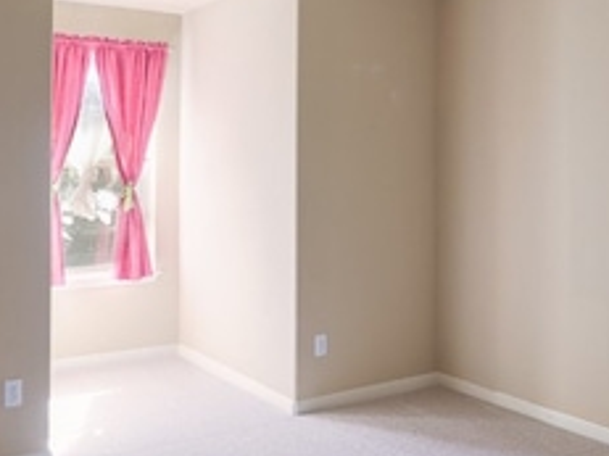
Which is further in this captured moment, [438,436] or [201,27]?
[201,27]

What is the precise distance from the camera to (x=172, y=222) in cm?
594

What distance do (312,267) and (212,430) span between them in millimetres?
970

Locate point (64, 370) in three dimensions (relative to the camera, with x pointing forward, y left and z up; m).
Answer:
(5.56, 1.48, -0.89)

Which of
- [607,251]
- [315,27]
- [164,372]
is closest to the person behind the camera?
[607,251]

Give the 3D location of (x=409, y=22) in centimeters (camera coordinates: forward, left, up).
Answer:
(473, -62, 119)

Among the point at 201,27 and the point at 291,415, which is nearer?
the point at 291,415

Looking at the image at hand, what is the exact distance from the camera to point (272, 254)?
15.4ft

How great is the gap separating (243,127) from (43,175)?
1441mm

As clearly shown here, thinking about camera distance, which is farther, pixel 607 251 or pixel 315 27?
pixel 315 27

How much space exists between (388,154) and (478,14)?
926mm

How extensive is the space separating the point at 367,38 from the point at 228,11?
3.34 ft

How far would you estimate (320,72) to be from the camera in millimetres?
4482

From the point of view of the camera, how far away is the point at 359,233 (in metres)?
4.65

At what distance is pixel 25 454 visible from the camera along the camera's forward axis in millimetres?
3832

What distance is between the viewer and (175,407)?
4701 mm

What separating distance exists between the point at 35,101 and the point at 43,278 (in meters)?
0.77

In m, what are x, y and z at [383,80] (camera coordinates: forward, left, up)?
(4.67, -0.46, 0.84)

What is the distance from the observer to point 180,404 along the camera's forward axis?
15.6 ft

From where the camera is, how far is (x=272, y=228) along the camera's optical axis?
4.70 metres

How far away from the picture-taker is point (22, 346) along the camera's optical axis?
3.82 meters

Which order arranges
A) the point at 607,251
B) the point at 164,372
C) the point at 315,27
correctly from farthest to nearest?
the point at 164,372, the point at 315,27, the point at 607,251

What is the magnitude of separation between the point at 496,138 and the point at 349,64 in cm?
91
